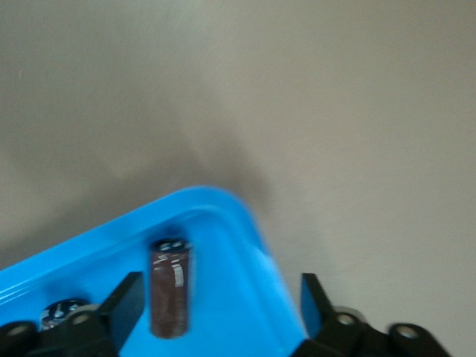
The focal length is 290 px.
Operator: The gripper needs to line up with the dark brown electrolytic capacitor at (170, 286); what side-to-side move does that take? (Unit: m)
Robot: 0.034 metres left
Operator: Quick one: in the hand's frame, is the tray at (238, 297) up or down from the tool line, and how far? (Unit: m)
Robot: 0.029 metres down
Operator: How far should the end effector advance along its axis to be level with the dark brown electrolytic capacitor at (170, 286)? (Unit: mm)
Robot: roughly 16 millimetres
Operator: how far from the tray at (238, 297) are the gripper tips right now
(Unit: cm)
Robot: roughly 5.7 centimetres
